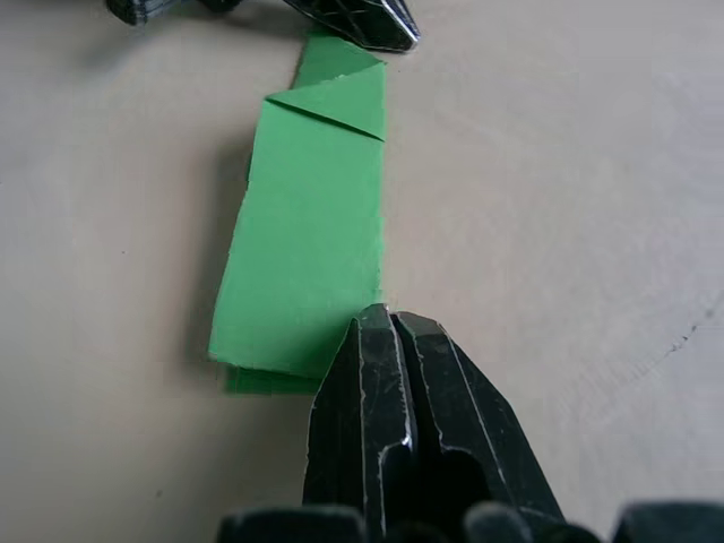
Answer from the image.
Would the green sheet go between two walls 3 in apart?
yes
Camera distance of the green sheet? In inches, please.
4.2 in
